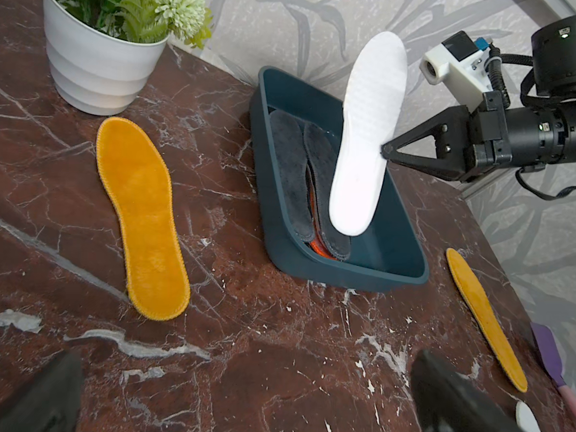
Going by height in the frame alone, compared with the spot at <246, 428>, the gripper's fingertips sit higher.
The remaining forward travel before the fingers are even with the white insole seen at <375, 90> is 0.31 meters.
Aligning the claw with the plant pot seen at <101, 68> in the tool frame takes 0.15 meters left and 0.04 meters up.
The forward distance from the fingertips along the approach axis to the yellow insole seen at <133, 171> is 0.28 meters.
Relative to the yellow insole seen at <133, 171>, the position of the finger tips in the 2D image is lower.
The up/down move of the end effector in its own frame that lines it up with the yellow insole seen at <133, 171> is 0.07 meters down.
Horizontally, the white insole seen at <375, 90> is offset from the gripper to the right.
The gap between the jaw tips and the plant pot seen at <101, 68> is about 0.33 meters.
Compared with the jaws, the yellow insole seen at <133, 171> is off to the left.
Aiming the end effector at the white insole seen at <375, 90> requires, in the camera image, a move up.
